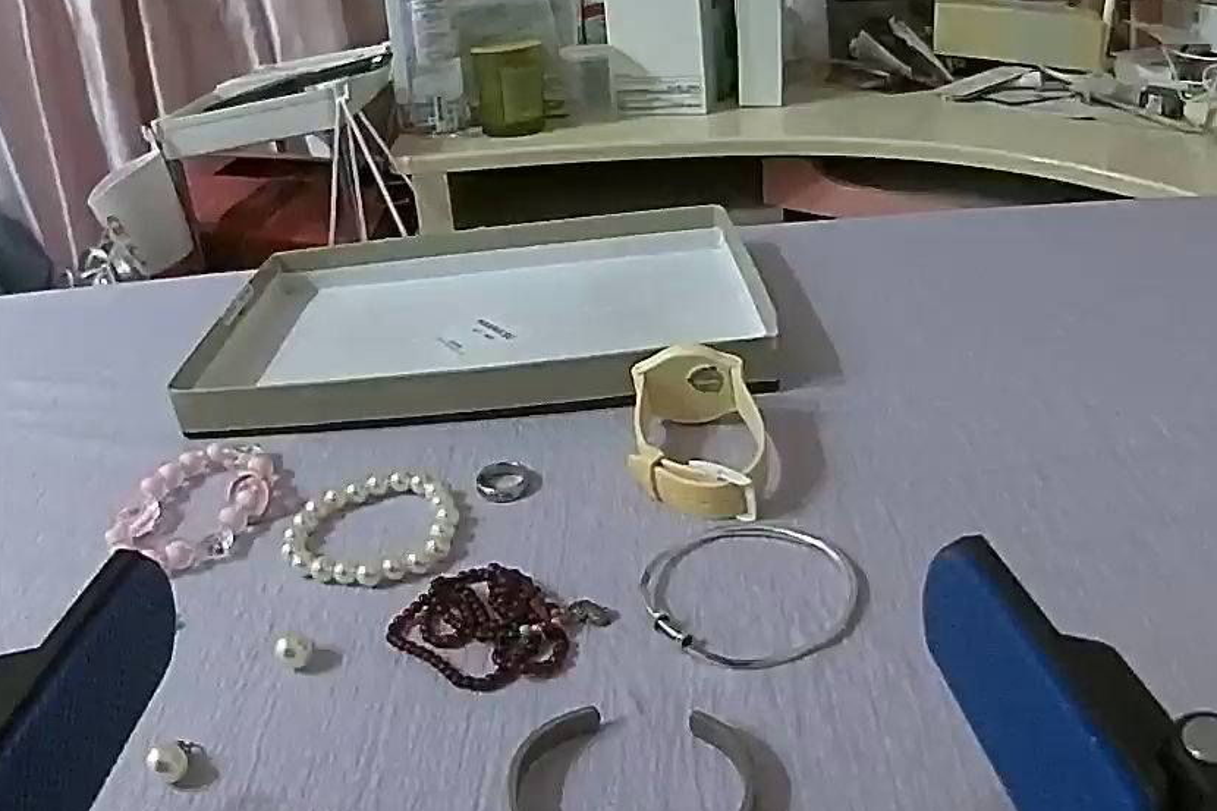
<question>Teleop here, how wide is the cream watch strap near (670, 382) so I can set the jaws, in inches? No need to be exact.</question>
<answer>Somewhere near 2 in.</answer>
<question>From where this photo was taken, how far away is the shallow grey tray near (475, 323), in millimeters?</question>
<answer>Roughly 514 mm from the viewpoint.</answer>
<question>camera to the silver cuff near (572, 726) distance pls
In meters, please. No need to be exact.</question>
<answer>That's 0.24 m.</answer>
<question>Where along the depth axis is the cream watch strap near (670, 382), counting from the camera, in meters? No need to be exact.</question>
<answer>Its depth is about 0.38 m.</answer>
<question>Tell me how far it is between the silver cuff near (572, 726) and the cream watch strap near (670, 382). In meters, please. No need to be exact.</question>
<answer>Close to 0.17 m.</answer>
